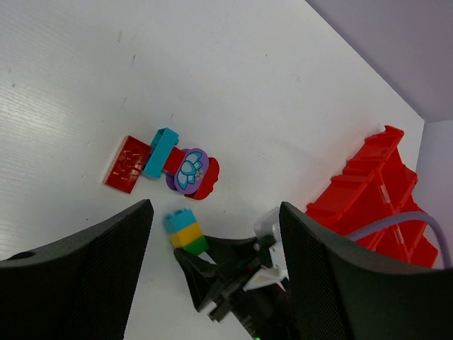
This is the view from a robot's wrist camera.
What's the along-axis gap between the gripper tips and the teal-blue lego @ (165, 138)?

approx. 16.8 cm

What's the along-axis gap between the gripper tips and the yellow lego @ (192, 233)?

approx. 8.4 cm

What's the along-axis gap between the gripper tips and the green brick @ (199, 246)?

approx. 7.1 cm

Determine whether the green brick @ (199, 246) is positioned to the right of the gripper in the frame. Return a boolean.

false

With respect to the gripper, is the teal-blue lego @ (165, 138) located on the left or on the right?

left

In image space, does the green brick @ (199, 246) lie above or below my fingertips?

below

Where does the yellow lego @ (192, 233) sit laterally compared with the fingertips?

left by 3.7 cm

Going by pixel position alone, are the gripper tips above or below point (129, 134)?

below

